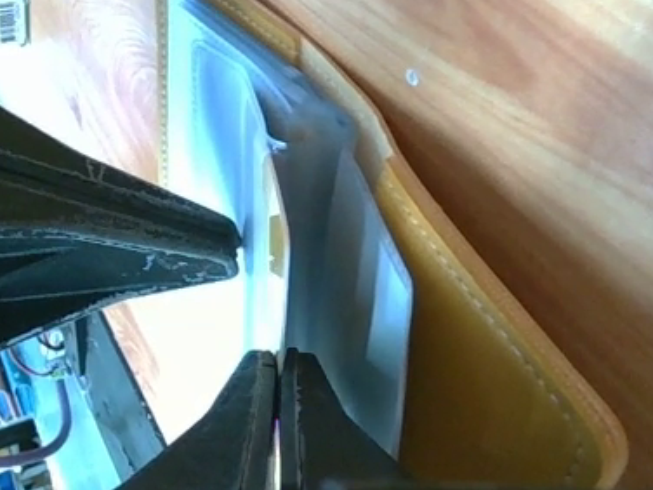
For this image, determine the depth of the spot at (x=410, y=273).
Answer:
12.7cm
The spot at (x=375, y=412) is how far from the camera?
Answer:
13.2cm
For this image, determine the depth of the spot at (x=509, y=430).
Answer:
11.6cm
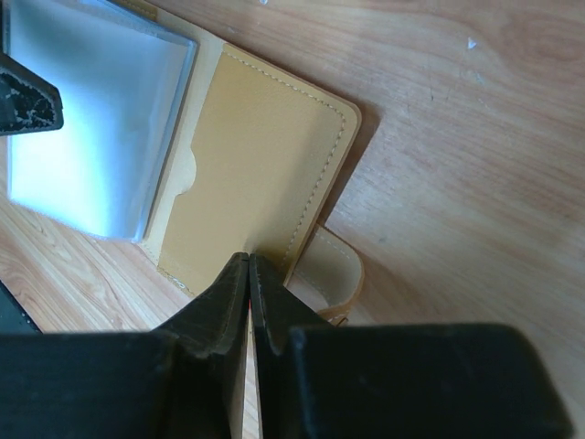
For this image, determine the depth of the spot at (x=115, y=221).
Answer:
16.9cm
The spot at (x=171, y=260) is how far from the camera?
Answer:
17.4cm
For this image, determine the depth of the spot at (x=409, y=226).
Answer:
12.3cm
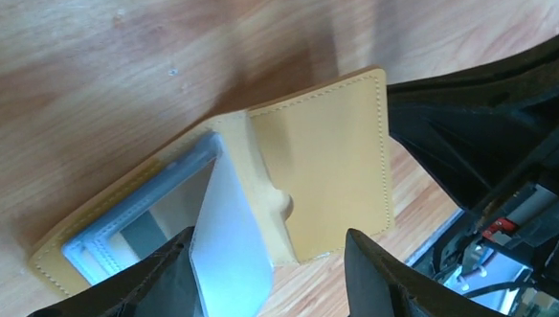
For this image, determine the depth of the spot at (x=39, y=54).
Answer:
12.3cm
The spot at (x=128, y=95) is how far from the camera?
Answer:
14.5cm
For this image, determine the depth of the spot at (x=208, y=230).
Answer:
14.2cm
